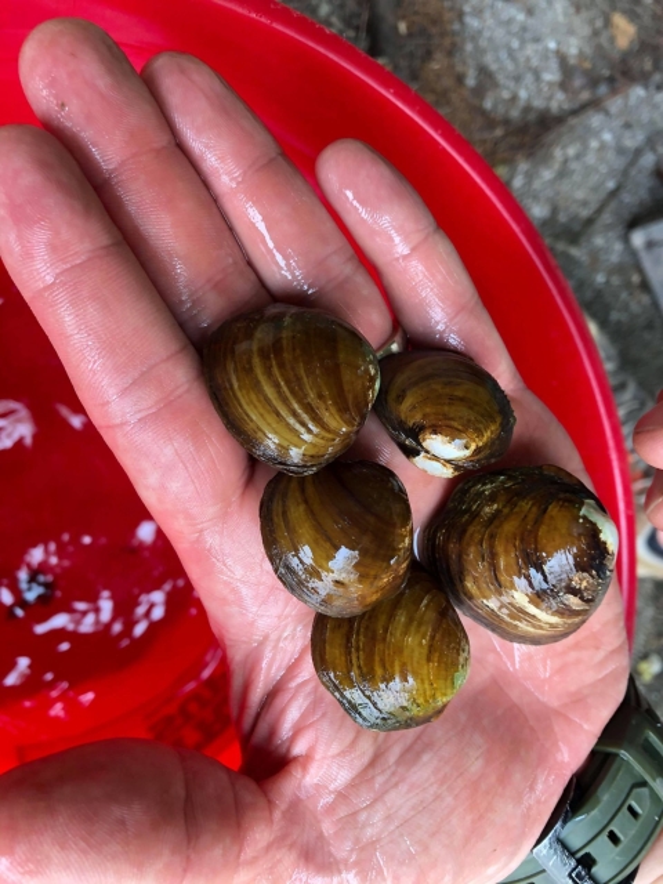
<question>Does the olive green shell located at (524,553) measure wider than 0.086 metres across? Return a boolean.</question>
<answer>False</answer>
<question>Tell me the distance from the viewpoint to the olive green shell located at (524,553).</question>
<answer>0.254 metres.</answer>
